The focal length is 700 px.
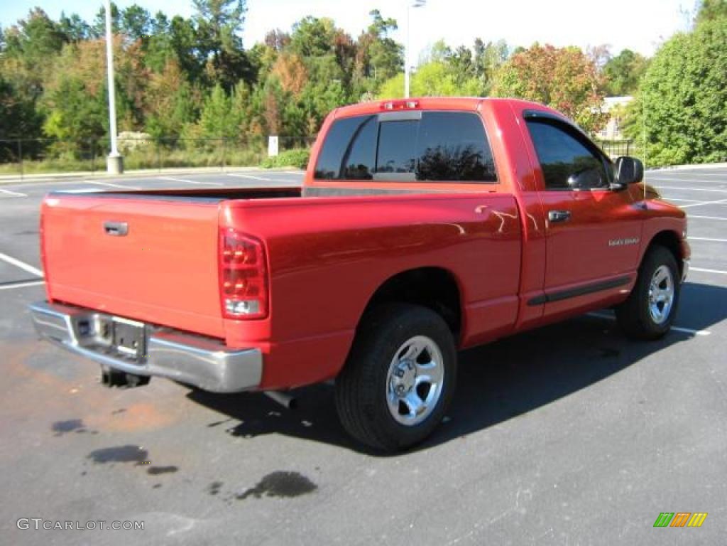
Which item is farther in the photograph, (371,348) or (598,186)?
(598,186)

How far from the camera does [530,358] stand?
18.5ft

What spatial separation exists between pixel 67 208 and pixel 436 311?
7.27 ft

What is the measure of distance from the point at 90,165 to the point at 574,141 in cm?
3210

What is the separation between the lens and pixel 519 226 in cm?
433

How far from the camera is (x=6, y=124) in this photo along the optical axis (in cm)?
3619

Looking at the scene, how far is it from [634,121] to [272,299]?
41.9 meters

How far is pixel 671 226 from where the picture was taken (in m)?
5.97

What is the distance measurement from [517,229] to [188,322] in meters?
2.09

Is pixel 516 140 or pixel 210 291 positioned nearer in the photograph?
pixel 210 291

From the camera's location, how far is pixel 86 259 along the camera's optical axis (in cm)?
384

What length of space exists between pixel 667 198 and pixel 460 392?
16933mm

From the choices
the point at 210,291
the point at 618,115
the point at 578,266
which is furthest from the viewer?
the point at 618,115

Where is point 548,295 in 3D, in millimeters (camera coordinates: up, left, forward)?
(-148, -1221, 4641)

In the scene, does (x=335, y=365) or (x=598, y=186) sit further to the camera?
(x=598, y=186)

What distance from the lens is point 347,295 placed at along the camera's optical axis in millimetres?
3439

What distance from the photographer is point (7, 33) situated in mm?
73188

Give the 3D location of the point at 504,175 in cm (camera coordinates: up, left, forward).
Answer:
(62, -89, 445)

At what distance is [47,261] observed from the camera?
13.6 feet

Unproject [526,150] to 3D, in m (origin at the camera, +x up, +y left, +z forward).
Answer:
(0.80, -1.06, 4.57)

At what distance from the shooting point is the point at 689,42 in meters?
36.6

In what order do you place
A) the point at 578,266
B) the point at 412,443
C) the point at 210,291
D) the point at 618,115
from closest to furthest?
1. the point at 210,291
2. the point at 412,443
3. the point at 578,266
4. the point at 618,115

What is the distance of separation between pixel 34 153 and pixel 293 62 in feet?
88.6
